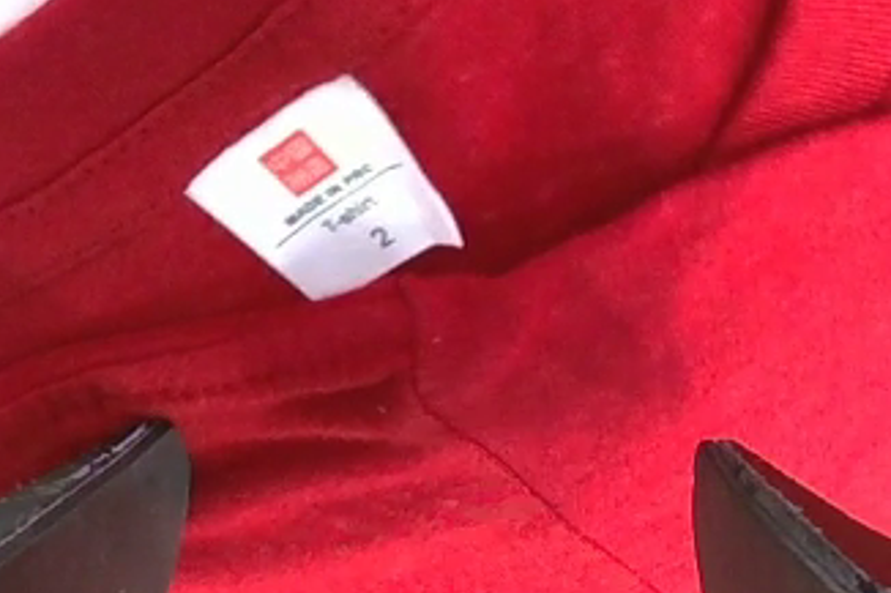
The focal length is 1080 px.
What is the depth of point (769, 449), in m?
0.173
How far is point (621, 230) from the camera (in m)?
0.146
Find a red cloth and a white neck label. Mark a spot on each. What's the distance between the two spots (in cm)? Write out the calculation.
Red cloth: at (854, 50), depth ~ 13.7 cm
White neck label: at (321, 187), depth ~ 12.9 cm
Offset across the image ~ 7.0 cm
Depth offset = 13.7 - 12.9 = 0.8 cm
Distance = sqrt(offset across the image**2 + depth offset**2) = sqrt(7.0**2 + 0.8**2) = 7.0 cm
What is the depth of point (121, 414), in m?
0.138
